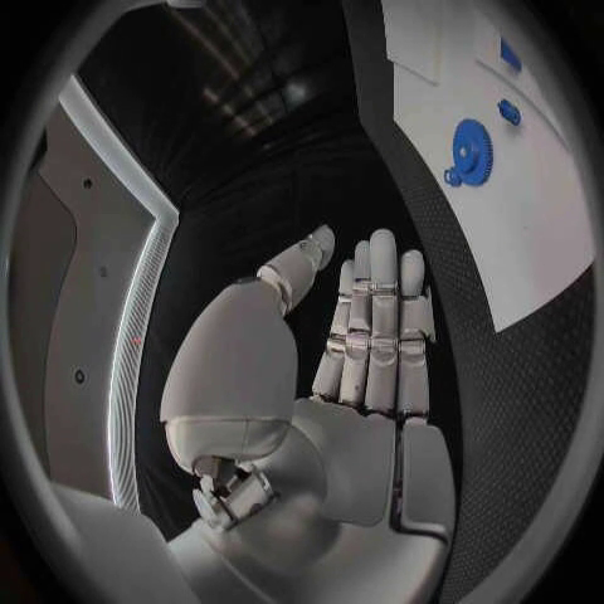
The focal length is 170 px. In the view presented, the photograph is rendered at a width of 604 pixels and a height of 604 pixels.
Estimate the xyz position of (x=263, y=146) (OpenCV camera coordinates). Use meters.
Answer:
(-0.319, -0.967, 1.103)

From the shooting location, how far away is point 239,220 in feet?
3.544

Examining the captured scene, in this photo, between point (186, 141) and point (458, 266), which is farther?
point (186, 141)

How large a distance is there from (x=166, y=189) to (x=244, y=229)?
1173 mm

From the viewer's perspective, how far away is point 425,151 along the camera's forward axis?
0.200 m

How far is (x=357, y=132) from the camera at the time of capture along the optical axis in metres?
0.902

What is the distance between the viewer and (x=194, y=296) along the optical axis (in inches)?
42.79

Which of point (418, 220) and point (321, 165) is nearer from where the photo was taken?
point (418, 220)

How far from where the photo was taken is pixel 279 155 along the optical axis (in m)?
1.111

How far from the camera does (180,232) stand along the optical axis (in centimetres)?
140.8

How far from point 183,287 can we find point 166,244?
65.0cm

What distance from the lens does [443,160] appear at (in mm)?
167

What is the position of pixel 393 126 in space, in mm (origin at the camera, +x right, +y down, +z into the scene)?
(194, -312, 274)

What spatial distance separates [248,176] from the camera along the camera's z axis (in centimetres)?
117.7

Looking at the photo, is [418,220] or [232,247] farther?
[232,247]

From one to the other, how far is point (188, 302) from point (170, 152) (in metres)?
1.043

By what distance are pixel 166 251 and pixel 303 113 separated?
5.362 ft

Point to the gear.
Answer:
[472, 151]
